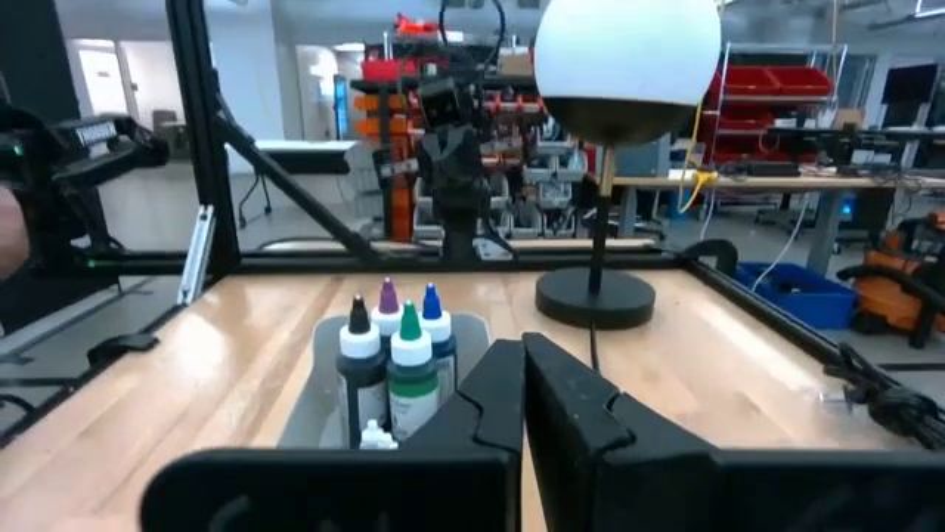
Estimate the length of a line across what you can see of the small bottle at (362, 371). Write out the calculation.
Physical size ≈ 3.2 cm
Edge pixels: (339, 373), (384, 370)
Apparent size = √((384 - 339)² + (373 - 370)²) = 45 px
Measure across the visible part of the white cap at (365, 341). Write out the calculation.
Physical size ≈ 2.7 cm
Edge pixels: (340, 341), (380, 341)
Apparent size = 380 - 340 = 40 px
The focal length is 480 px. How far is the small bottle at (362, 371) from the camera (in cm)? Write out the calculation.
Distance = focal length × physical size / apparent size = 480 × 3.2 / 45 = 34.1 cm
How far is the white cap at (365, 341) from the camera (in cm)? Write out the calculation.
Distance = focal length × physical size / apparent size = 480 × 2.7 / 40 = 32.4 cm
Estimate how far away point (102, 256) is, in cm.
74.2
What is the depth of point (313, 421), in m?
0.356
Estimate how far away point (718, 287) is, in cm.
68.4
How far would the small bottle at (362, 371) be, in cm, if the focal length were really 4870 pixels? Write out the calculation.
Distance = focal length × physical size / apparent size = 4870 × 3.2 / 45 = 346.3 cm
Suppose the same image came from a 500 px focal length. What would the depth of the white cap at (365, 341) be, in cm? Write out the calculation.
Distance = focal length × physical size / apparent size = 500 × 2.7 / 40 = 33.8 cm
